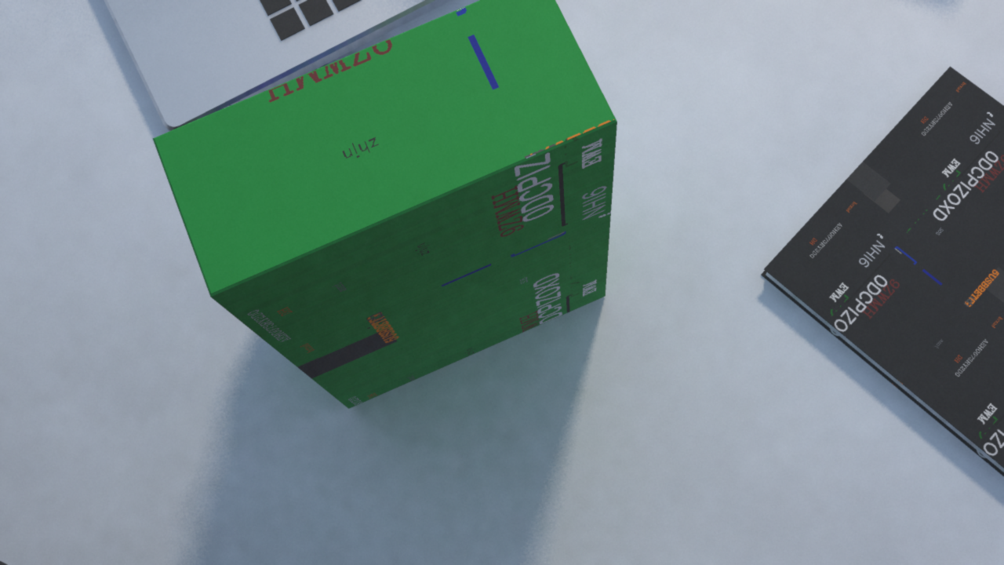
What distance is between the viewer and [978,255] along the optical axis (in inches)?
23.19

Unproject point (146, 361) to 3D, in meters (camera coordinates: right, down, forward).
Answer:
(-0.199, 0.044, 0.618)

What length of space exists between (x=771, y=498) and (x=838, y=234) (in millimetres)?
146

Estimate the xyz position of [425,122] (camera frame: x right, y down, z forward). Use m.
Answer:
(-0.027, -0.056, 0.390)

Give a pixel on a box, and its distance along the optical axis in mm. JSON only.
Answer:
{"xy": [406, 197], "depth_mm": 383}

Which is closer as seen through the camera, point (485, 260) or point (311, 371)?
point (485, 260)

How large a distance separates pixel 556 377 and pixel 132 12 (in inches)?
13.29

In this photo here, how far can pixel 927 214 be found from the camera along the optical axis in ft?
1.959

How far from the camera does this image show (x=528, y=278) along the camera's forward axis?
517mm

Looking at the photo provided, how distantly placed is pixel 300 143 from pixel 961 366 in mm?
371

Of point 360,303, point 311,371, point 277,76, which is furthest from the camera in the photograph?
point 277,76

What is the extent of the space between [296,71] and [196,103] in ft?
0.200

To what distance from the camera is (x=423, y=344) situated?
0.544m

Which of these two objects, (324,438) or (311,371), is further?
(324,438)

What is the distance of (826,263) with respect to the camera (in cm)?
59.4

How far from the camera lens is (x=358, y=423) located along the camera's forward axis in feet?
1.968

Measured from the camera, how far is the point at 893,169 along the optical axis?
60.5 centimetres

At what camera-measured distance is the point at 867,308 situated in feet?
1.921
